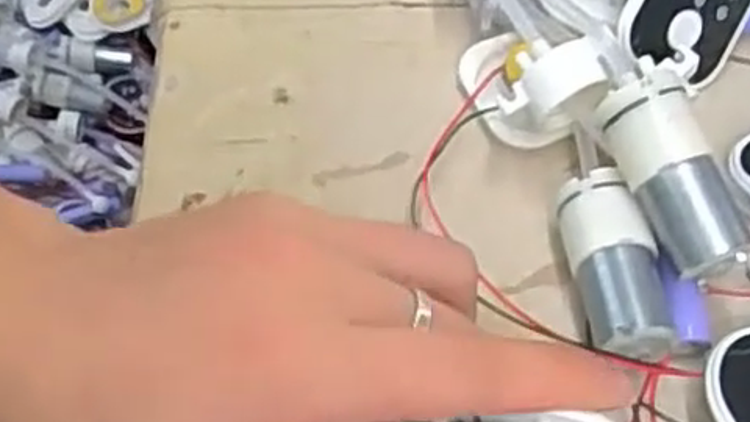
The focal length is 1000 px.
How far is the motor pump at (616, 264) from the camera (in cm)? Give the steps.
Edge pixels: (594, 169), (651, 361)
True span ~ 6.1 cm
Span in the image = sqrt((651 - 594)**2 + (361 - 169)**2) = 200 px
Distance = focal length * true span / span in the image = 1000 * 6.1 / 200 = 30.5 cm
